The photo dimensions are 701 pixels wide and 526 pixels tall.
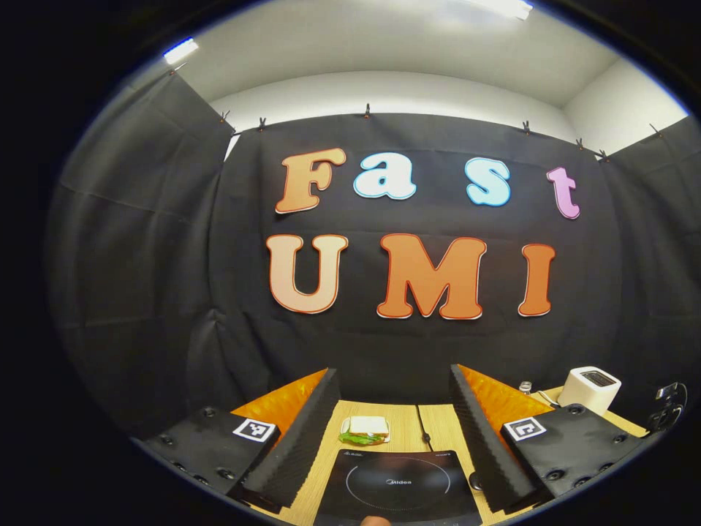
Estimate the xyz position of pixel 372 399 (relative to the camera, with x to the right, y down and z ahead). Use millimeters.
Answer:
(61, 583, 745)

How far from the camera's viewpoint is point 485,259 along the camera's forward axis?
0.67 metres

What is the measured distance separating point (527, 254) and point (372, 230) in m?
0.55

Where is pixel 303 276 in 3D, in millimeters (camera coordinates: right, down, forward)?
(-164, 51, 802)

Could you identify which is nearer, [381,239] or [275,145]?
[381,239]

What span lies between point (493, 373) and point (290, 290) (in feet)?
2.68

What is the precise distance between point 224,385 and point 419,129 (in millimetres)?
1435

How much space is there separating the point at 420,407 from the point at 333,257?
2.195 feet

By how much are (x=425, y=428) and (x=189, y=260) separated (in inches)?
40.31

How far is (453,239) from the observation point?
705 mm

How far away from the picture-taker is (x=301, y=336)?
0.80 meters

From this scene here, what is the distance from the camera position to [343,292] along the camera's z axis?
771 millimetres

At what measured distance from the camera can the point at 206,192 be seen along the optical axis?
835mm

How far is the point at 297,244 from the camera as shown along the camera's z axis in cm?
80.4

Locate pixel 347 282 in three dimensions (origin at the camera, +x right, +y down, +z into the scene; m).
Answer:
(-0.011, 0.071, 0.768)

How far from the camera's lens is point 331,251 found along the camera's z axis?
0.78m

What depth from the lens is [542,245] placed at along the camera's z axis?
2.055 ft

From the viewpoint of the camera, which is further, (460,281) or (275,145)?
(275,145)

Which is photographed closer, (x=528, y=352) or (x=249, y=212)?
(x=528, y=352)

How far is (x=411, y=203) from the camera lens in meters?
0.76

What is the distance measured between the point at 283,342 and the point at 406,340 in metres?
0.45
